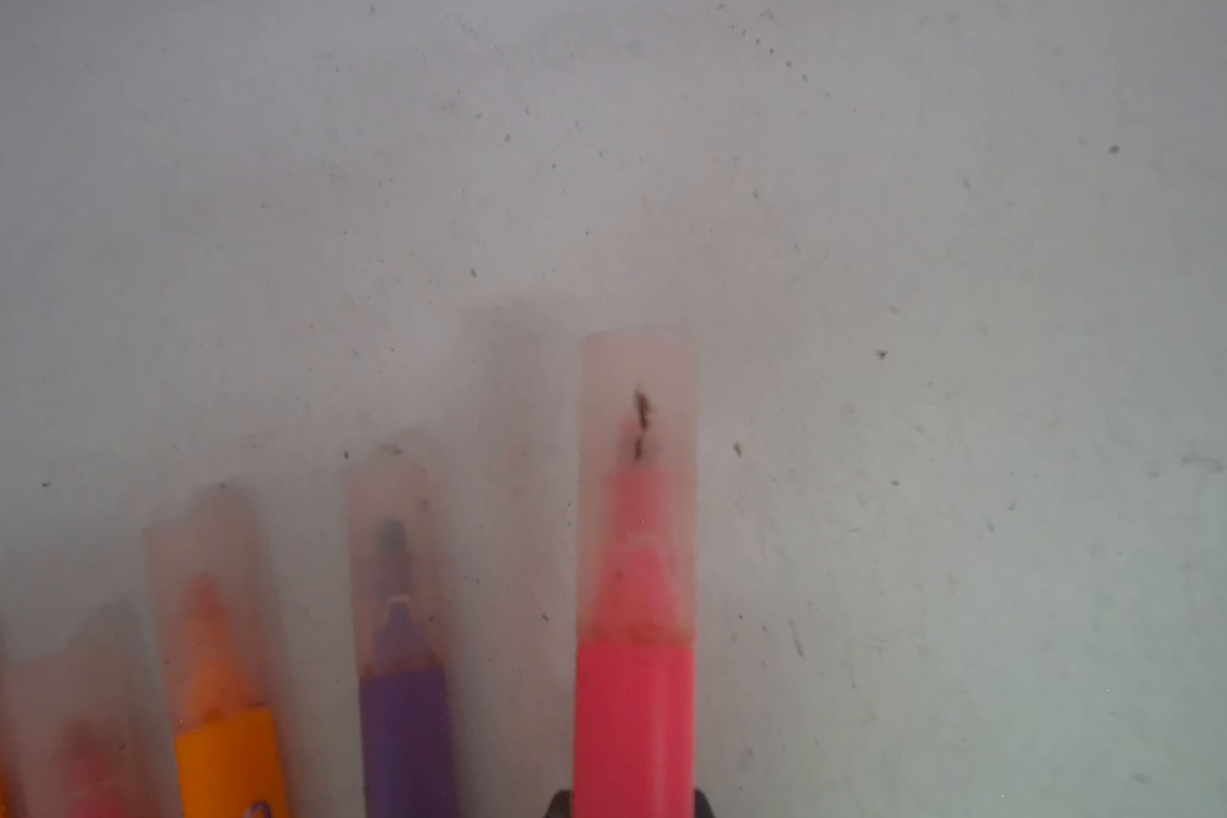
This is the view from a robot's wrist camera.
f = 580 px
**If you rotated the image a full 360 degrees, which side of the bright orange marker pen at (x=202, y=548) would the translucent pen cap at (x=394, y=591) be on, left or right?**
Right.

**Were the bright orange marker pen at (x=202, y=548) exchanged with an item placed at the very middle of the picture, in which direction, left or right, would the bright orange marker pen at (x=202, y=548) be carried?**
Right.

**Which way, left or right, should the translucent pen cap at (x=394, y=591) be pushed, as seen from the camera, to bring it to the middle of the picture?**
Right.

